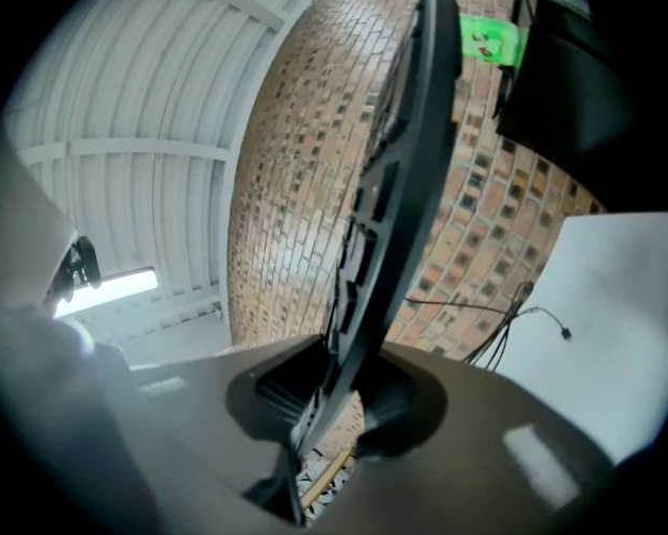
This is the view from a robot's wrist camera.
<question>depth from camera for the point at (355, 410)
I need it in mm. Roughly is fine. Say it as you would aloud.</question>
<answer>Seven hundred ninety-four millimetres.</answer>
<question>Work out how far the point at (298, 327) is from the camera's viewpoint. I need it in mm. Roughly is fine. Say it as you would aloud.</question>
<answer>Nine hundred two millimetres.</answer>
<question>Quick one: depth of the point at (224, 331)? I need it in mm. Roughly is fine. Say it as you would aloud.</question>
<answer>One thousand nine hundred twelve millimetres.</answer>
